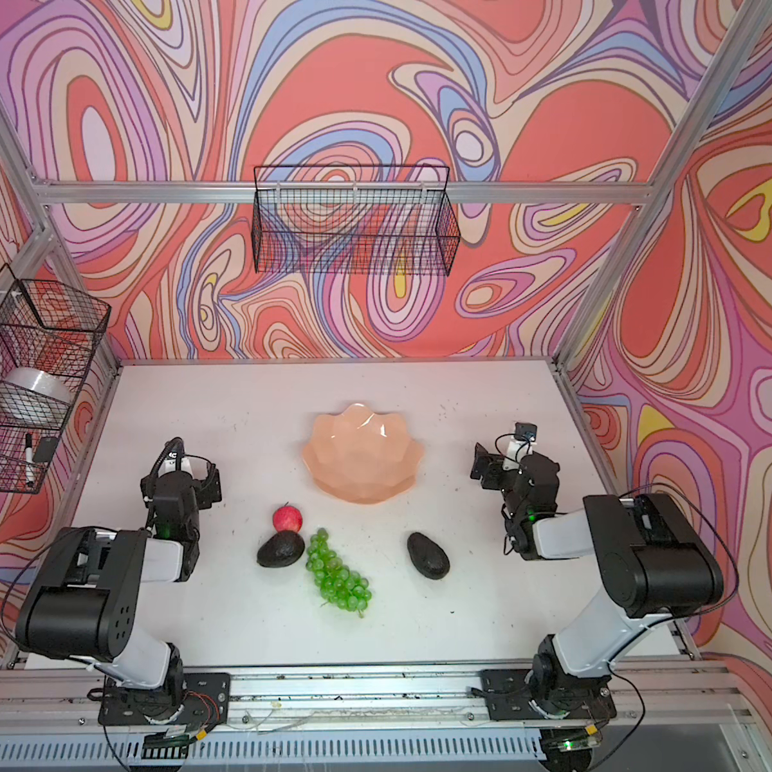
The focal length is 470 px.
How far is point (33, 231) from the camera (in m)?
0.94
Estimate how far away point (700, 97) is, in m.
0.80
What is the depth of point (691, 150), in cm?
85.5
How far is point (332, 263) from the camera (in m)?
1.07
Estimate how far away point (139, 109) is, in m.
0.83
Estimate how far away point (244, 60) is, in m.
0.79
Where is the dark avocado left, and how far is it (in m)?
(282, 549), 0.854 m
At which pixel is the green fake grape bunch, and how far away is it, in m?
(347, 589), 0.822 m
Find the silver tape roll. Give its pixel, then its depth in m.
(56, 388), 0.753 m
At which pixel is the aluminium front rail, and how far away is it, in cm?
(641, 702), 66.9 cm
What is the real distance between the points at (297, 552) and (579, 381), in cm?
86.9
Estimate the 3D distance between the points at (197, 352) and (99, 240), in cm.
35.6
